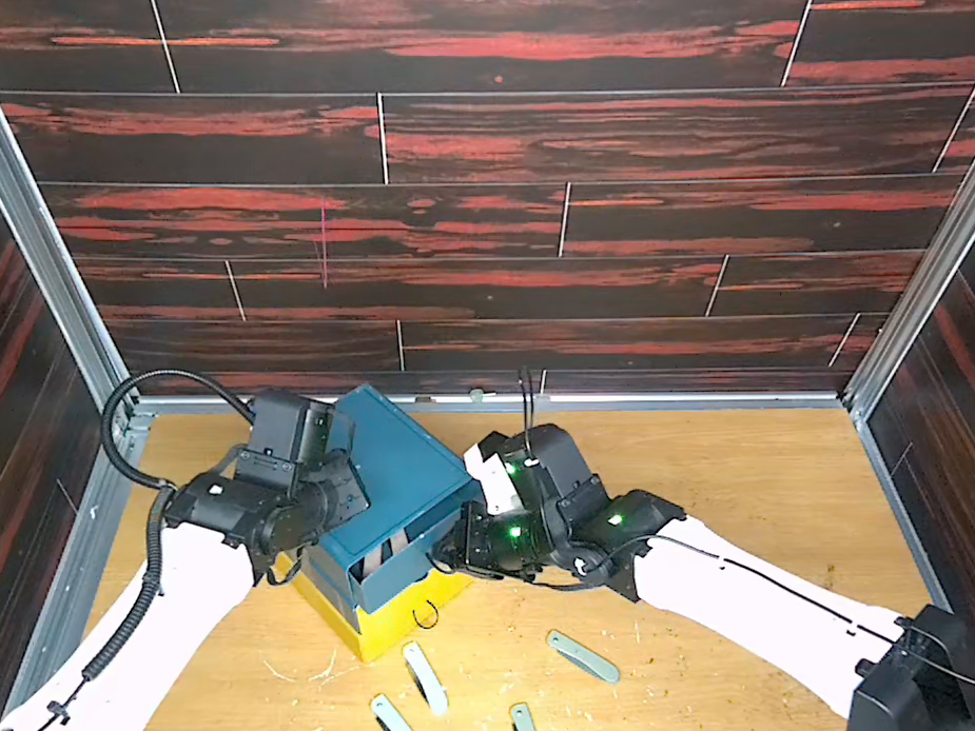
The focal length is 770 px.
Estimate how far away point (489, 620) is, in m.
0.985
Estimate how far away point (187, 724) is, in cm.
90.5
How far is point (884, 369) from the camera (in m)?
1.187
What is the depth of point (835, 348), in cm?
119.8
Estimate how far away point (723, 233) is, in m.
1.015
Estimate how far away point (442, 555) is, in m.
0.809
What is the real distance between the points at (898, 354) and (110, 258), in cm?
114.3
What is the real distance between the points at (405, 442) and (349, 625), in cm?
22.1
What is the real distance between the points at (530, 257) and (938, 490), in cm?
64.7
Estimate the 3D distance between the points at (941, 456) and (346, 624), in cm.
83.5
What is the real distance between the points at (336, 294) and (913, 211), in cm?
77.1
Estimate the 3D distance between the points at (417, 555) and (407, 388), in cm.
49.6
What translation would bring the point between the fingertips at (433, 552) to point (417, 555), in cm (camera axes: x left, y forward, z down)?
1.7, 0.2, 0.4
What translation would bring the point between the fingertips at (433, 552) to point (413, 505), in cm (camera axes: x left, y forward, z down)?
2.1, -0.4, -5.1
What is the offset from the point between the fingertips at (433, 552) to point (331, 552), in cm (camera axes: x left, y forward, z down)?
10.4, -3.6, -0.3
